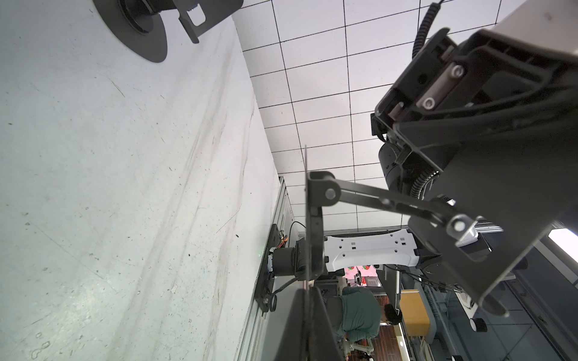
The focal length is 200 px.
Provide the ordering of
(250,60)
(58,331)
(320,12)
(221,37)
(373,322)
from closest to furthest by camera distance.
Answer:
(58,331), (221,37), (320,12), (250,60), (373,322)

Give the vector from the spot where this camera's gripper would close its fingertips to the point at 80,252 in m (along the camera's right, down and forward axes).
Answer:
(-0.162, -0.001, 0.054)

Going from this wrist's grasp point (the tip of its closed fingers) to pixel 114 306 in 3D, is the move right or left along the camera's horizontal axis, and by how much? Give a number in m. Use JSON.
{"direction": "left", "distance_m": 0.153}

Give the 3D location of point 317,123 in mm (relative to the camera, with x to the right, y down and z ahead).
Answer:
(57, -166, 619)

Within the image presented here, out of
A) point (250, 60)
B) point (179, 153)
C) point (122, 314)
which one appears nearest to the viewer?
point (122, 314)

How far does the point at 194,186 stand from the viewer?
0.916ft

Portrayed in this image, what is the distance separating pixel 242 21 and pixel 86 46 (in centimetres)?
43.0

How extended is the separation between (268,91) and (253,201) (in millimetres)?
307

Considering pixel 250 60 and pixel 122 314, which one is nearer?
pixel 122 314

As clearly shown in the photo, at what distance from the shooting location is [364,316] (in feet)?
6.95

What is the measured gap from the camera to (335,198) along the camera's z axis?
0.357ft

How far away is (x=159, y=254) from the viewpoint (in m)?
0.21

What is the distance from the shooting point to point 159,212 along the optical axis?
0.22 m

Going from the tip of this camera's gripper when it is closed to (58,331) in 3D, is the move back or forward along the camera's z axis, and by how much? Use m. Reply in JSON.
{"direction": "forward", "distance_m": 0.039}

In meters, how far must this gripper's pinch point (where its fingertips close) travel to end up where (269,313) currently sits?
0.45

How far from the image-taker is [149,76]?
0.746 ft

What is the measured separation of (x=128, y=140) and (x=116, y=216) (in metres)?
0.07

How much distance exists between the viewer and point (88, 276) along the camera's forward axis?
0.15m

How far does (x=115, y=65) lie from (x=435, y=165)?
0.28 meters

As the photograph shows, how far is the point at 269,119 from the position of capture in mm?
624

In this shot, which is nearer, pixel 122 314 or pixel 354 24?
pixel 122 314

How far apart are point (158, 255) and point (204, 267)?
0.08 m

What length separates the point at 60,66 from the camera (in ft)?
0.49

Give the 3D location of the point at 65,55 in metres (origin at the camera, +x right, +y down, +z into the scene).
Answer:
(-0.178, -0.089, 0.154)

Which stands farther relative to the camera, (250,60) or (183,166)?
(250,60)

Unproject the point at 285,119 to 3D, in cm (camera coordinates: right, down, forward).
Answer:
(-4.0, -17.7, 62.2)

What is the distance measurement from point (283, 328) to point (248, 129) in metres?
0.47
